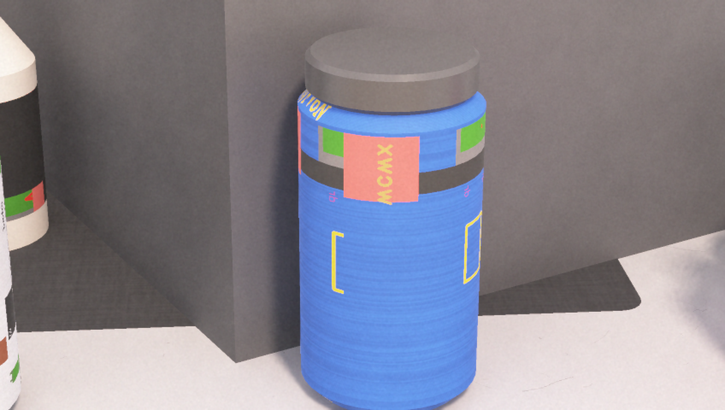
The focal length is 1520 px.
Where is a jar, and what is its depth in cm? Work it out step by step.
Pixel: (390, 217)
Endpoints: (299, 218), (480, 218)
Size in pixels = 480 - 299 = 181 px
True size ≈ 6.8 cm
Depth = focal length × true size / size in pixels = 1520 × 6.8 / 181 = 57.1 cm
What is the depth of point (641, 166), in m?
0.70
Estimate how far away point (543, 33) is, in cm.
64.7
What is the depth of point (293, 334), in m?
0.63
